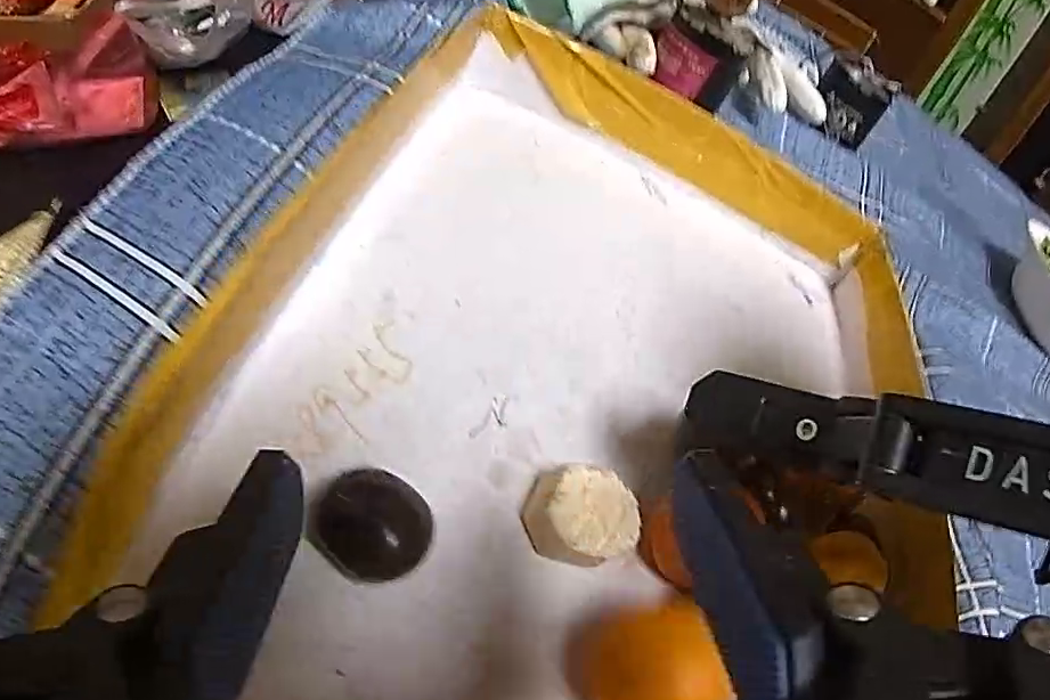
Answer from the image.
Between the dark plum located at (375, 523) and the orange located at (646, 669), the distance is 7.1 centimeters.
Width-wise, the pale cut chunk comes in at 3.2 centimeters.
